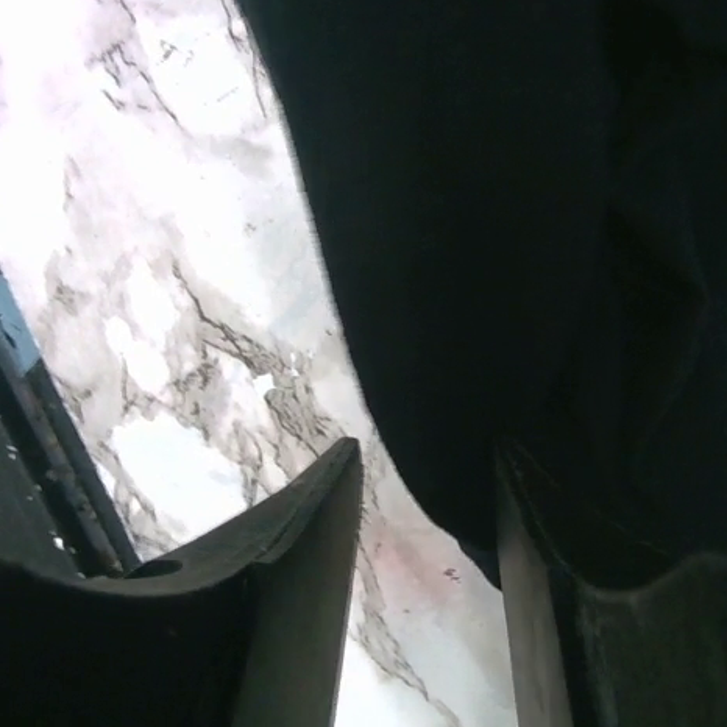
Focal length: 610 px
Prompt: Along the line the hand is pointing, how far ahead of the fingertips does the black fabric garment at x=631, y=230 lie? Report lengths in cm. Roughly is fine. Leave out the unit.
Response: 4

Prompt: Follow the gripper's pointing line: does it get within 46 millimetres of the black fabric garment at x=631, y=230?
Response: Nope

